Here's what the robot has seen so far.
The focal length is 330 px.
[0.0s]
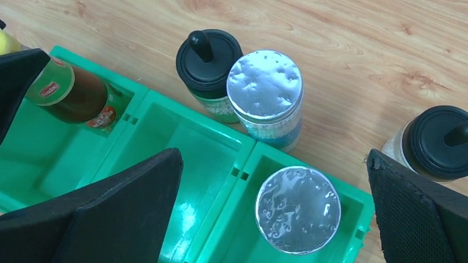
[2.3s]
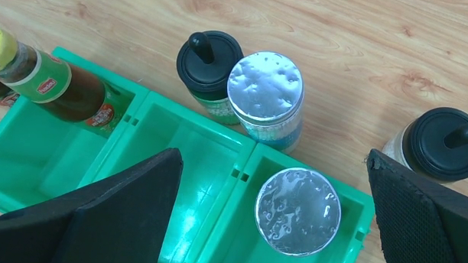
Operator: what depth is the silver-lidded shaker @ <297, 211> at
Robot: 21.6 cm.
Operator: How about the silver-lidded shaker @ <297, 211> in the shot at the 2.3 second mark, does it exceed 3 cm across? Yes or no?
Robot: Yes.
